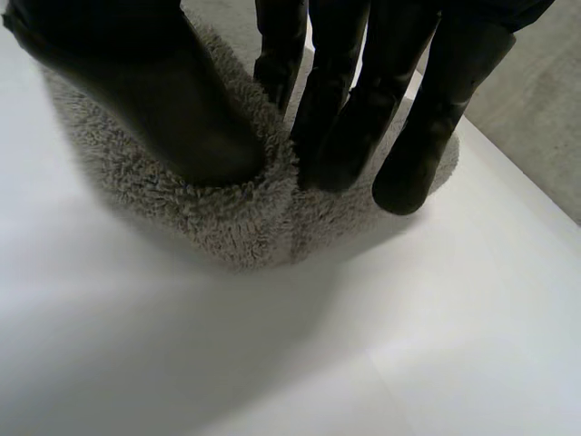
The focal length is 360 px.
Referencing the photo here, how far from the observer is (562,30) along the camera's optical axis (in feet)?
1.721

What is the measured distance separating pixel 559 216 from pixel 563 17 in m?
0.295

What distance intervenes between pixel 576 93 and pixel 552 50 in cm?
7.7

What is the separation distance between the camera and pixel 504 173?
0.492 meters

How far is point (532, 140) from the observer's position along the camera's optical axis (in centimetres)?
56.0

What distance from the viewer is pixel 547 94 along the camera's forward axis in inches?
21.33

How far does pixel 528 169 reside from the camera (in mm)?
565

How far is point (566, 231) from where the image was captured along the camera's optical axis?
0.456 m

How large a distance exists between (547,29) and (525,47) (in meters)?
0.034

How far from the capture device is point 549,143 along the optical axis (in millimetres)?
543

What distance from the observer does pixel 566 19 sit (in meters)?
0.521

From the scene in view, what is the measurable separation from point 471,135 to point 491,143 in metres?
0.069

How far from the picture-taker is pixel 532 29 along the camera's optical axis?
1.812ft

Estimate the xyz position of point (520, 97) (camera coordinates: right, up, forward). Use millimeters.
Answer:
(375, 189, 569)

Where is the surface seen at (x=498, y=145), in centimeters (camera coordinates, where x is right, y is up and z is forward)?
(35.6, 11.7, 59.7)

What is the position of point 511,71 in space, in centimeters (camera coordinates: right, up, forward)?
(36.4, 23.4, 57.6)
